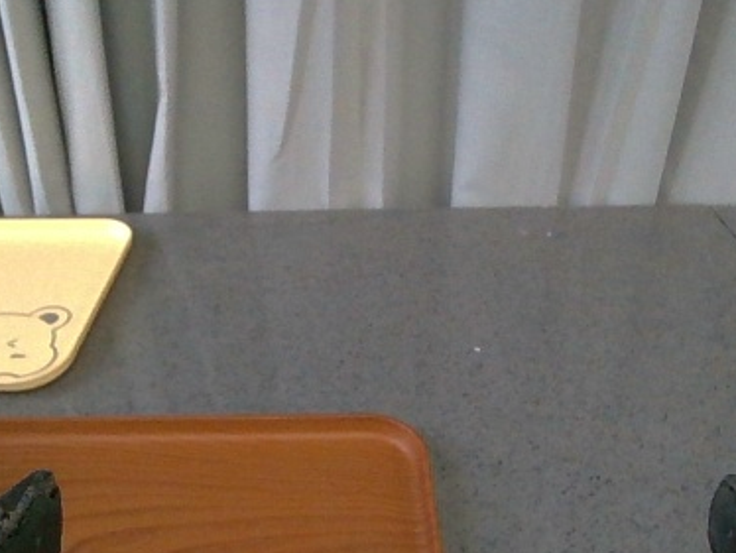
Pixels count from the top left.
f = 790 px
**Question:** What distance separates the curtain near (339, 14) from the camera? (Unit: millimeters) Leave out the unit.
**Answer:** 609

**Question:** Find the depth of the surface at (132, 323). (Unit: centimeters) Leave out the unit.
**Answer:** 56.0

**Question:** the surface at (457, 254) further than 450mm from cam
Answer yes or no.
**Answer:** yes

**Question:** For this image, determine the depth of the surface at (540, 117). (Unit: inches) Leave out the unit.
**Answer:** 26.1

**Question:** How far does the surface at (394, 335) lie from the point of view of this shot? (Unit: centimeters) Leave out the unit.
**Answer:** 55.3

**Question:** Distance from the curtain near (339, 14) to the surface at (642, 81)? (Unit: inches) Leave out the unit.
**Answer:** 9.8

